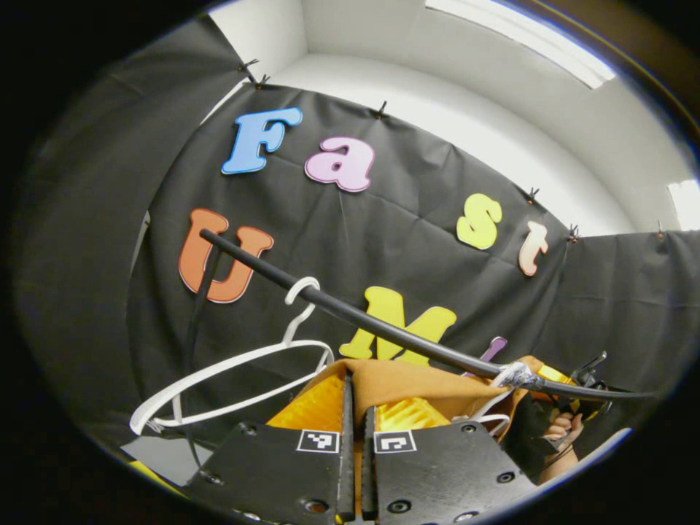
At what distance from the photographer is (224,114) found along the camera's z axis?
570mm

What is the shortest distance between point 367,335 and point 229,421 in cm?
73.0

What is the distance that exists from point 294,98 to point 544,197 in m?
1.23

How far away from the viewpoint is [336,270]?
661 millimetres

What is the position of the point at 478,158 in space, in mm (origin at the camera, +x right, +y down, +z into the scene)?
(499, -472, 731)

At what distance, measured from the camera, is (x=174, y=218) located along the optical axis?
1.867 feet

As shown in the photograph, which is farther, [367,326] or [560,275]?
[560,275]

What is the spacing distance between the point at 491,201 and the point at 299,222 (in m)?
0.66

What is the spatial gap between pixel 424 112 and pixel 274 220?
88.1 centimetres

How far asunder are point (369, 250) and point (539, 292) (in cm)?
72.9

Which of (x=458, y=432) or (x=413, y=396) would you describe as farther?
(x=413, y=396)

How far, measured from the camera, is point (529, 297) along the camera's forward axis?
70.9 centimetres

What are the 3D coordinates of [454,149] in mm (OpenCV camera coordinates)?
(376, -473, 699)

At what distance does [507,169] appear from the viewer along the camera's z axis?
0.78 meters

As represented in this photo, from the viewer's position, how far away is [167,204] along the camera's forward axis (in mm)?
553

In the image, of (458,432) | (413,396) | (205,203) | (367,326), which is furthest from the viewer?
(205,203)

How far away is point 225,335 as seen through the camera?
62.6cm

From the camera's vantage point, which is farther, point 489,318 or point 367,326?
point 489,318

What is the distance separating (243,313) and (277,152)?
1.876 feet

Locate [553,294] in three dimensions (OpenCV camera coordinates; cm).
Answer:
(83.3, 14.0, 67.8)

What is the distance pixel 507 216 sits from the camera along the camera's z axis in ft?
2.33

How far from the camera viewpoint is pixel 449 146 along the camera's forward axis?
69.9 centimetres

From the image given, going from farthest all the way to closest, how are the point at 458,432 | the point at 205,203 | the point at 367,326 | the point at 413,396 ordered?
the point at 205,203 → the point at 367,326 → the point at 413,396 → the point at 458,432
